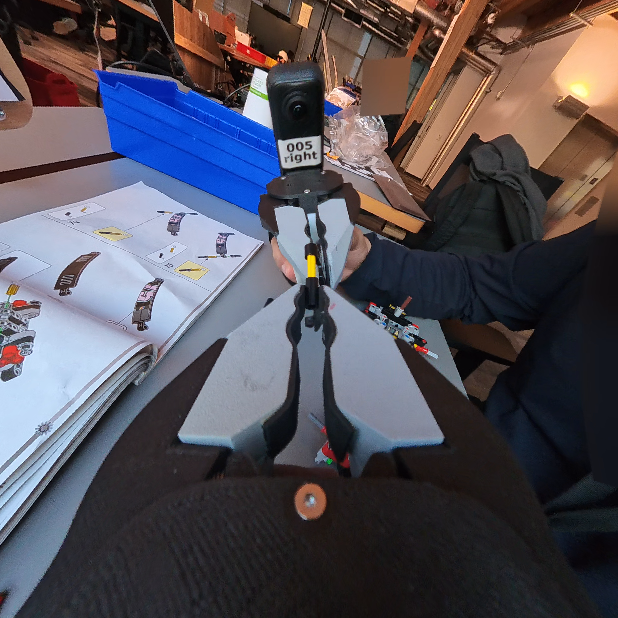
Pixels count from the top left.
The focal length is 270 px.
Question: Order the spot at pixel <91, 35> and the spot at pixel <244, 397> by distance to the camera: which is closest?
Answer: The spot at pixel <244, 397> is nearer.

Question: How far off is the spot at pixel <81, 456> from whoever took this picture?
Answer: 15.6 cm from the camera.

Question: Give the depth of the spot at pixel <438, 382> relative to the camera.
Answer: Roughly 7.8 cm from the viewpoint.

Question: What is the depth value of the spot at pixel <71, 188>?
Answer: Looks like 34.0 cm.

